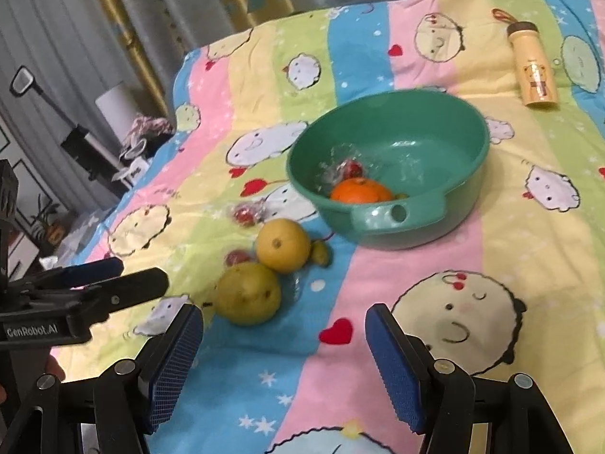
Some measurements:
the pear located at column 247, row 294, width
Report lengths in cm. I'd put it at 6.0 cm.
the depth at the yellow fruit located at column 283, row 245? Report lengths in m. Roughly 0.258 m.
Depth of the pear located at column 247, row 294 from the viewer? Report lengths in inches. I'd say 9.2 in.
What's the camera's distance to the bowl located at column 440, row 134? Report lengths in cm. About 30.3 cm.
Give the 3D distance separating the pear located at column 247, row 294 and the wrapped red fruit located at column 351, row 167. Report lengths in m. Roughly 0.186 m.
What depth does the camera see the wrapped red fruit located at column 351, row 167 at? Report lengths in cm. Its depth is about 32.4 cm.
